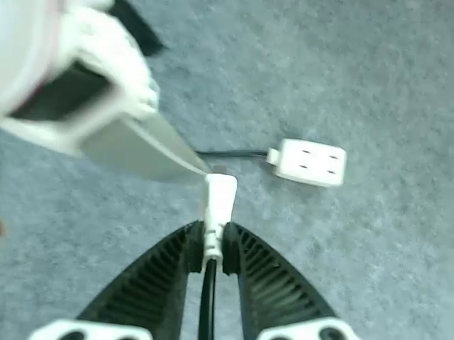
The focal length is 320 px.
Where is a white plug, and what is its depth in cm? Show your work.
Location: (313, 163)
Opposite edges: (268, 154), (344, 169)
Span in the image = sqrt((344 - 268)**2 + (169 - 154)**2) = 77 px
Physical span ~ 5.8 cm
Distance = focal length * physical span / span in the image = 320 * 5.8 / 77 = 24.1 cm
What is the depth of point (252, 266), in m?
0.102
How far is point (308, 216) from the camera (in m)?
0.249
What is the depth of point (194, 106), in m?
0.248
